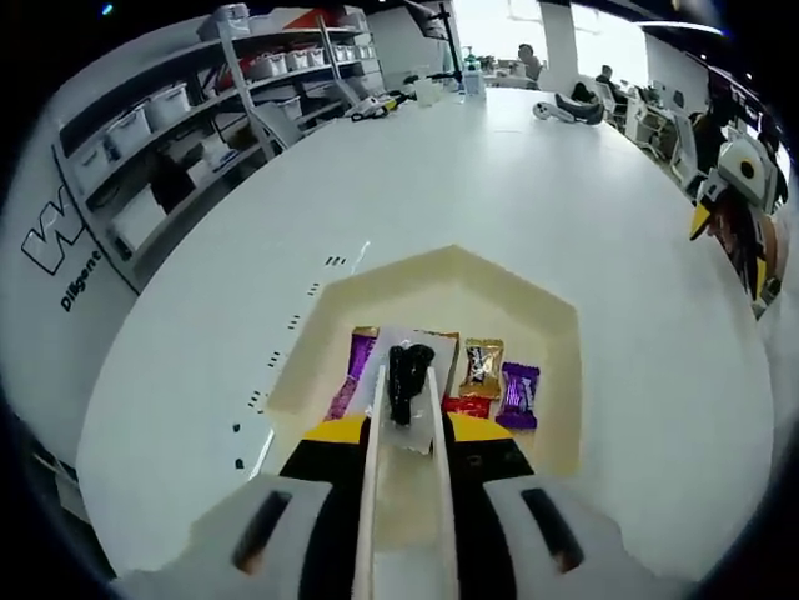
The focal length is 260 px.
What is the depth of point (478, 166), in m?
0.38
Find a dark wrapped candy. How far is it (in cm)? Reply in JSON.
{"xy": [406, 376], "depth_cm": 15.1}
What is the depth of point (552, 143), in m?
0.43
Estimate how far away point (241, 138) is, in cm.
183.0
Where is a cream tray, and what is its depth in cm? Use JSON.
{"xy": [551, 319], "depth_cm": 16.3}
